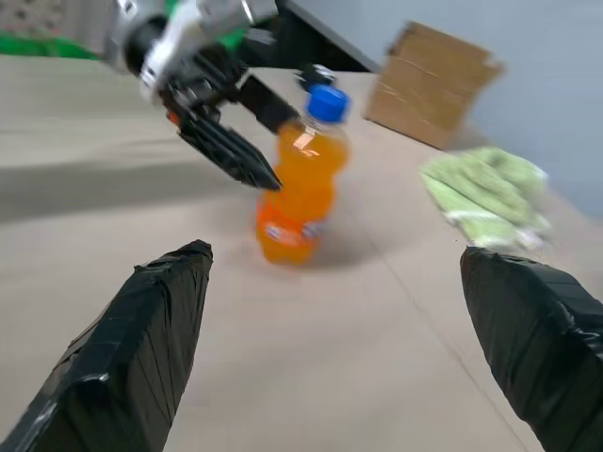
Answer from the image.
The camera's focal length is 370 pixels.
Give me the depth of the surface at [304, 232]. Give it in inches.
11.8 inches.
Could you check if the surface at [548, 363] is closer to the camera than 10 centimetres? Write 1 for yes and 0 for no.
1
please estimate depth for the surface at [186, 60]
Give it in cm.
Its depth is about 25.1 centimetres.
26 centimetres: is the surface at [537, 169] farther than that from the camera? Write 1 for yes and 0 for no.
1
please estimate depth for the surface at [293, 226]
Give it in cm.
About 29.4 centimetres from the camera.
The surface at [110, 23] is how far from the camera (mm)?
Roughly 257 millimetres from the viewpoint.
